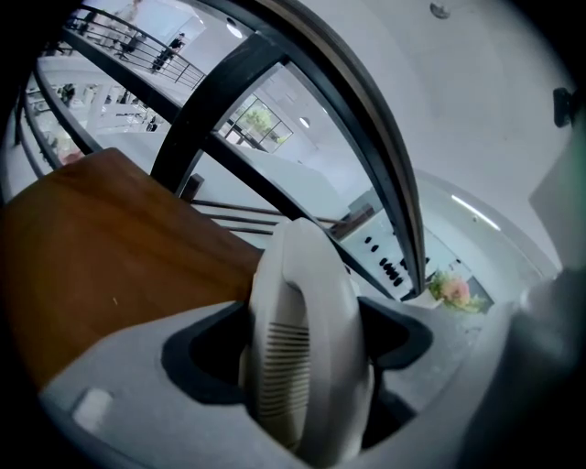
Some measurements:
Question: Pixel <321, 321> — depth?
A) 39 mm
B) 74 mm
Answer: B

Question: Pixel <352, 131> — depth?
A) 225 mm
B) 103 mm
C) 491 mm
Answer: A

Question: Pixel <394, 222> — depth?
A) 180 mm
B) 610 mm
C) 271 mm
D) 406 mm
Answer: D

Question: Pixel <351, 128> — depth?
A) 138 mm
B) 221 mm
Answer: B

